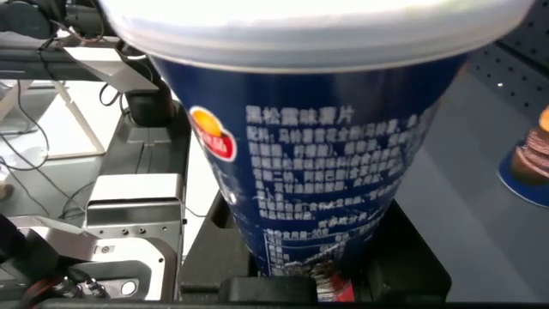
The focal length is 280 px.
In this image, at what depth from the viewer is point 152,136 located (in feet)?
1.745

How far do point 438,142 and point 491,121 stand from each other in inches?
3.34

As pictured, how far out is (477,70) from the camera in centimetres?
37.2

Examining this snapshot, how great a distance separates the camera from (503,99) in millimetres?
339

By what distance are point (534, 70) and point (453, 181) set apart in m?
0.165

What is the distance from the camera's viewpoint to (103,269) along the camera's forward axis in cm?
36.8

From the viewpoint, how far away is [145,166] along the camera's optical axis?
48.5 cm

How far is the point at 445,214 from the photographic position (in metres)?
0.249

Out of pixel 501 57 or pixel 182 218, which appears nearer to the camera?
pixel 501 57

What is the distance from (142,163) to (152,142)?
0.050 metres

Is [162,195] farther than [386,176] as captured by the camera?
Yes

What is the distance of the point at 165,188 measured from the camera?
45.6cm

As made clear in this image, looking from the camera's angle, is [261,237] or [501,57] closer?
[261,237]

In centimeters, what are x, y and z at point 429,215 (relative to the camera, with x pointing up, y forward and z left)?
(-5.4, 24.7, -13.6)

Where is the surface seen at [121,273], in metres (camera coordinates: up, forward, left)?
(-0.158, 0.372, 0.204)

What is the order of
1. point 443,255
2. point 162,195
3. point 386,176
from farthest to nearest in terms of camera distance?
point 162,195 > point 443,255 > point 386,176

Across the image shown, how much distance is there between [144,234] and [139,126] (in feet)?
0.711

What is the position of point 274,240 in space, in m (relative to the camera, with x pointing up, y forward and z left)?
(-0.020, 0.065, 0.000)

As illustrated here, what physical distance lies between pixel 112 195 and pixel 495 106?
54.9 cm

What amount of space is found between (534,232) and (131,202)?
487mm

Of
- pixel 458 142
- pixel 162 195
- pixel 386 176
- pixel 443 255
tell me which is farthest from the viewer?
pixel 162 195

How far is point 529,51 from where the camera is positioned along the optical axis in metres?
0.313

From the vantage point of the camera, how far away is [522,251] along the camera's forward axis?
8.88 inches
